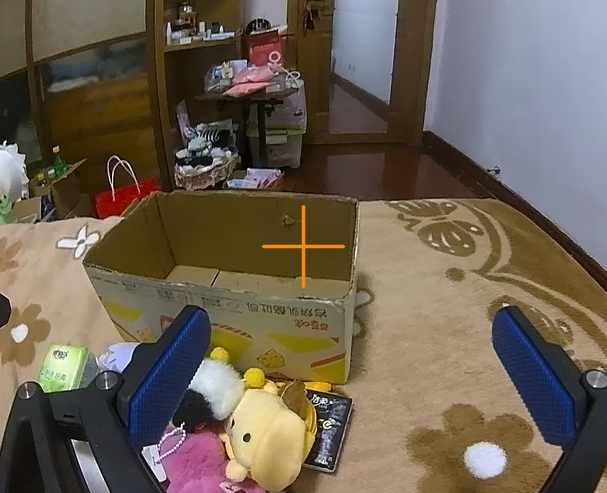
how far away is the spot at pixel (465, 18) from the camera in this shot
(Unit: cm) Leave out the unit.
136.2
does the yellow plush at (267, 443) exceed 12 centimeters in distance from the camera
yes
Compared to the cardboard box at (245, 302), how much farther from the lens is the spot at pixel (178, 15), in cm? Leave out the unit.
93.0
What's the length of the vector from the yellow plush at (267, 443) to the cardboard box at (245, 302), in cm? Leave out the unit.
9.7
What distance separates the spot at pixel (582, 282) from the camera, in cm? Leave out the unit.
35.5
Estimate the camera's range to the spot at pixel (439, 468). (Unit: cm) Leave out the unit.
20.2
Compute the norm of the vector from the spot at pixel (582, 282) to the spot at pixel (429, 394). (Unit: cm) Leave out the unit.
31.3
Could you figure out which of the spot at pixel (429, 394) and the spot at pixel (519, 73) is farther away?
spot at pixel (519, 73)
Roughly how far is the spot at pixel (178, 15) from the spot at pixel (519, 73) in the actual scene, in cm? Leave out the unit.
156.6
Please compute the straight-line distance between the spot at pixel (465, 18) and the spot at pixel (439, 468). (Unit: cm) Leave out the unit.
199.8
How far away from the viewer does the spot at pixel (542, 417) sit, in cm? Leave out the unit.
6.1
